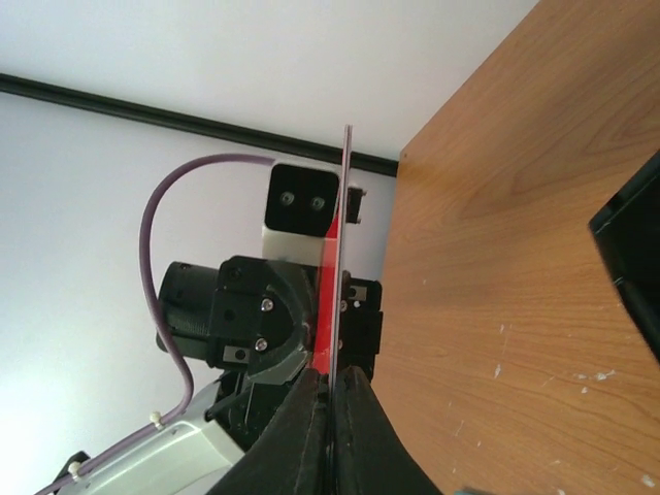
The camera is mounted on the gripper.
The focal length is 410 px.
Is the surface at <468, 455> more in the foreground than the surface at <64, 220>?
Yes

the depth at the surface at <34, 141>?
0.806m

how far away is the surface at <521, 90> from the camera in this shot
0.418m

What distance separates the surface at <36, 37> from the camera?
0.639m

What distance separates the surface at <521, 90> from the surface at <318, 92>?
0.347m

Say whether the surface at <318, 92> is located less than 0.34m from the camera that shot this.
No

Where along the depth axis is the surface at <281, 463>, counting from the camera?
0.054m

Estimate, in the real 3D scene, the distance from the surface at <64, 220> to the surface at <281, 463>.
0.908m

